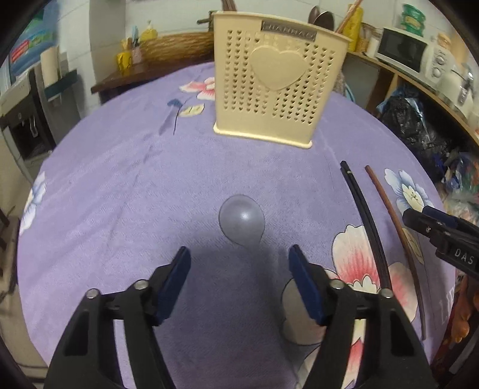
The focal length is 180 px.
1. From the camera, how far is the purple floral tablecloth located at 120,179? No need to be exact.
Approx. 16 centimeters
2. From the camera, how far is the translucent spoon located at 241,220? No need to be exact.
Approx. 15 centimeters
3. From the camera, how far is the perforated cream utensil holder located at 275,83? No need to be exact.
Approx. 16 centimeters
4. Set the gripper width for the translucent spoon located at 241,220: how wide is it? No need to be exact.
Approx. 4 centimeters
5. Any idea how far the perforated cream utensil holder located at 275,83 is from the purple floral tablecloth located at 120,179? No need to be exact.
Approx. 19 centimeters
